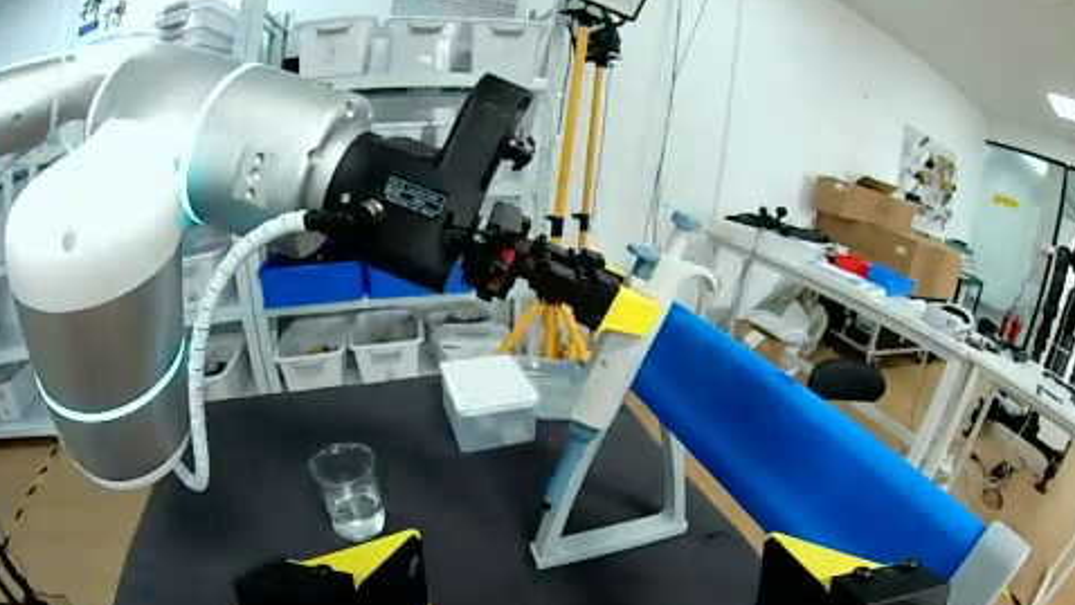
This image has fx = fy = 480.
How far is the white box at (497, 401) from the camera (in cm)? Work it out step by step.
Actual size ≈ 11.1 cm
Edge pixels: (447, 408), (536, 397)
Size in the image = √((536 − 447)² + (408 − 397)²) = 90 px
Depth = focal length × actual size ÷ size in the image = 480 × 11.1 ÷ 90 = 59.2 cm
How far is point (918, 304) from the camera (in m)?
1.646
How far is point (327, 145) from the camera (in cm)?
18.4
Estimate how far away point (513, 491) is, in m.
0.519
